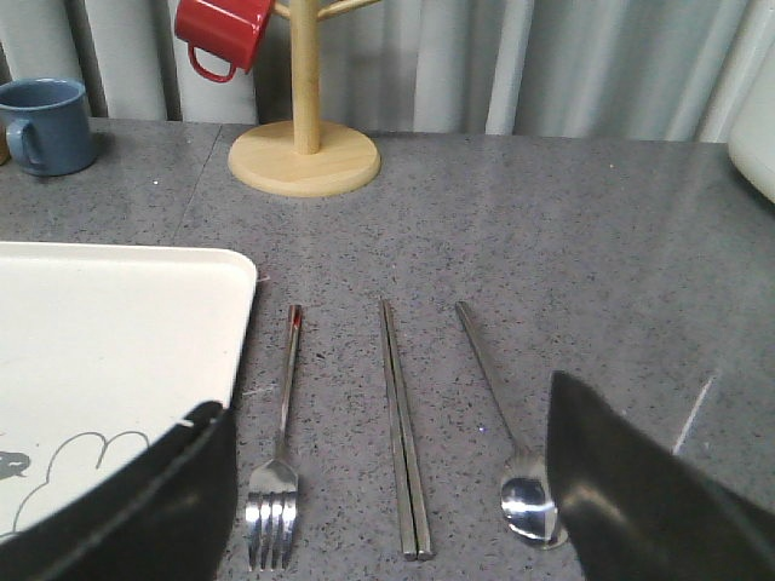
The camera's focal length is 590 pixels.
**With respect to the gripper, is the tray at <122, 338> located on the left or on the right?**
Left, I think.

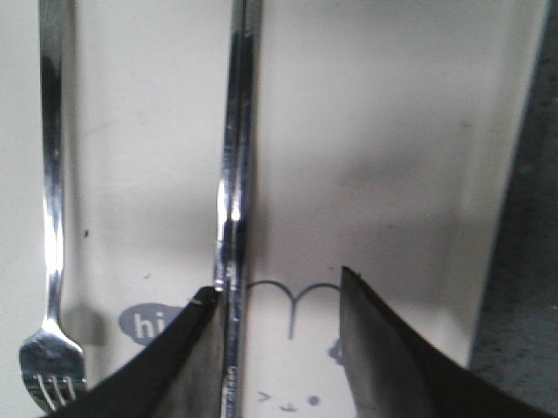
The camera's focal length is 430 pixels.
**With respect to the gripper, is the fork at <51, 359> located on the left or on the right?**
Left, I think.

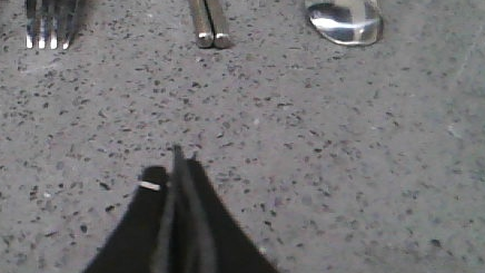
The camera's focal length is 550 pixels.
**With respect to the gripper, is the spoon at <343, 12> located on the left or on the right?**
Right, I think.

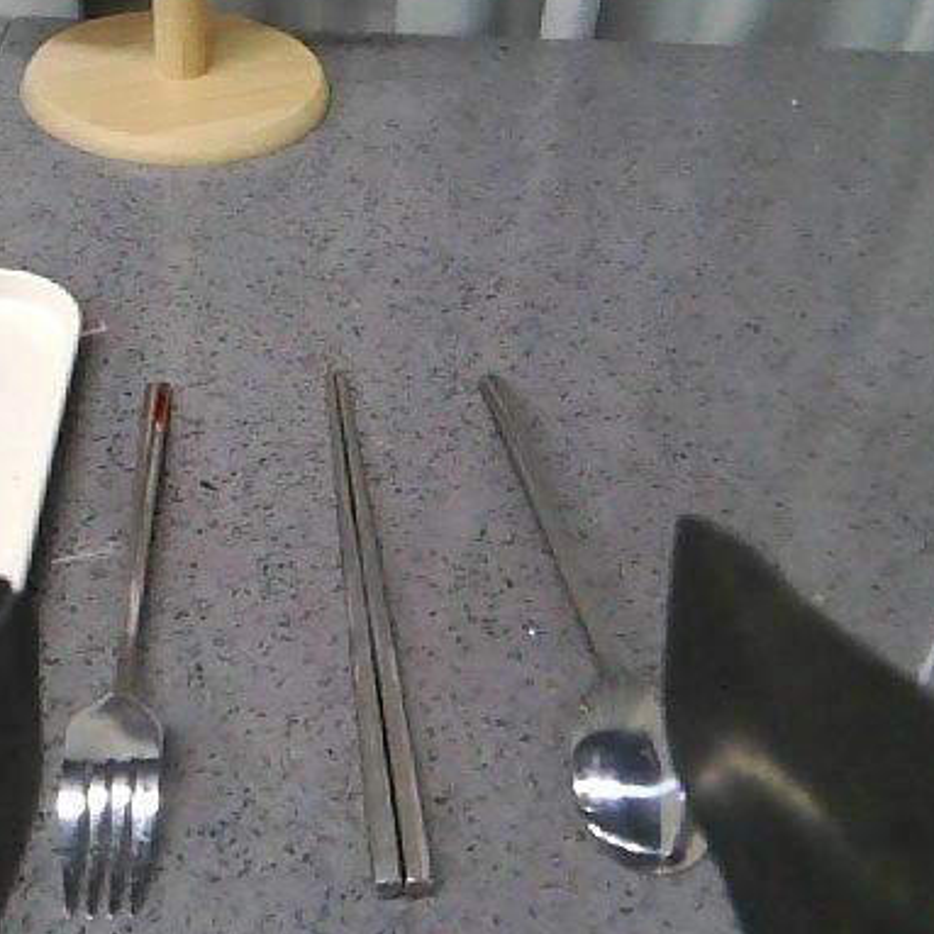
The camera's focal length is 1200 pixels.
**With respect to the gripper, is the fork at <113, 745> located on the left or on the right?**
Left, I think.

